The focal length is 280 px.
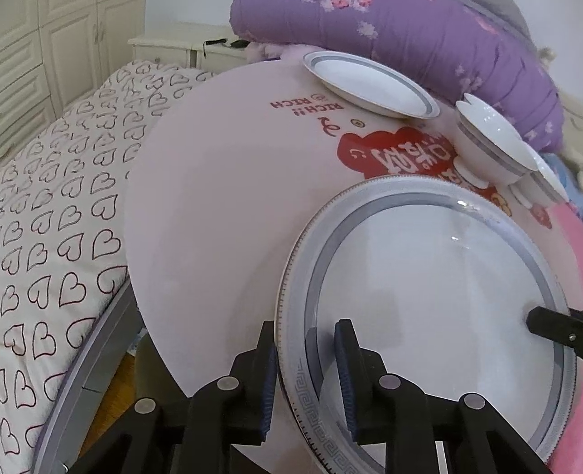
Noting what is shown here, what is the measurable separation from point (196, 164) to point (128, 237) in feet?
0.276

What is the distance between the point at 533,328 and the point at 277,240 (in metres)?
0.188

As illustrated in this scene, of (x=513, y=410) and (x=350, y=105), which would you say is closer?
(x=513, y=410)

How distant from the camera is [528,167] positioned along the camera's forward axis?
0.793 ft

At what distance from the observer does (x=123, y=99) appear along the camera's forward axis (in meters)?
0.932

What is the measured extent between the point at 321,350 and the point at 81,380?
69.9 cm

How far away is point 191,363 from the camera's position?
0.418 feet

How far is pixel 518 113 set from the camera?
0.514 m

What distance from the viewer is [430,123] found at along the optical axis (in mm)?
350

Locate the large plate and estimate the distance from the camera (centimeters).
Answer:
[431,304], 15.8 centimeters

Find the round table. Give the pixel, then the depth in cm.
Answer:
(223,195), 20.4 cm

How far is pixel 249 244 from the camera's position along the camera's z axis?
0.178m

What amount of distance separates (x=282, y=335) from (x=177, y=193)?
5.46 inches

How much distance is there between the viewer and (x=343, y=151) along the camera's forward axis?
250mm

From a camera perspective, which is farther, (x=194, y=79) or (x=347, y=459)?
(x=194, y=79)

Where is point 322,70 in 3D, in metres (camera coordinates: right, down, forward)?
(0.042, -0.243, 0.373)

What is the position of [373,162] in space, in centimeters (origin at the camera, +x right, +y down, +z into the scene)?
(7.3, -6.8, 25.1)

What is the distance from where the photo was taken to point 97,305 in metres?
0.518

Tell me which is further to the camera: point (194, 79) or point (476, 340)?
point (194, 79)
